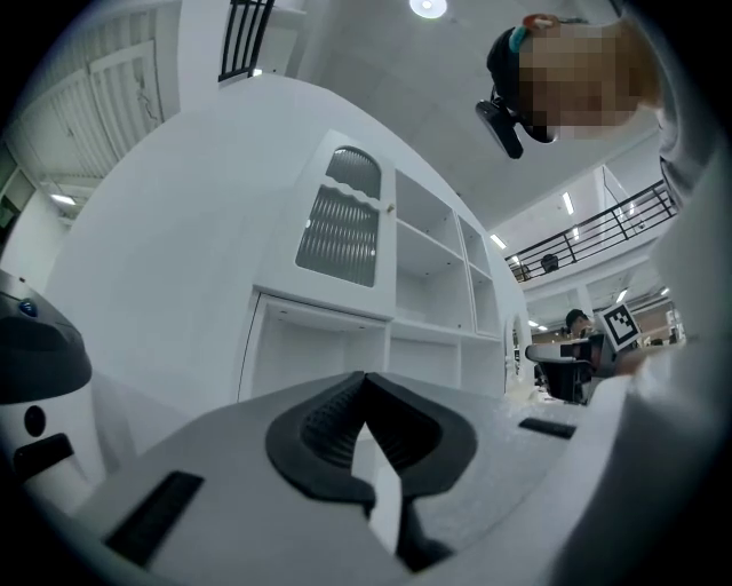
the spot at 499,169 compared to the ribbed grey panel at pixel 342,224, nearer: The ribbed grey panel at pixel 342,224
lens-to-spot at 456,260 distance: 68 cm
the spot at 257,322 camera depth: 26 cm
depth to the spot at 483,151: 316 cm
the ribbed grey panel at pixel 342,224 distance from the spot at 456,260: 53 cm
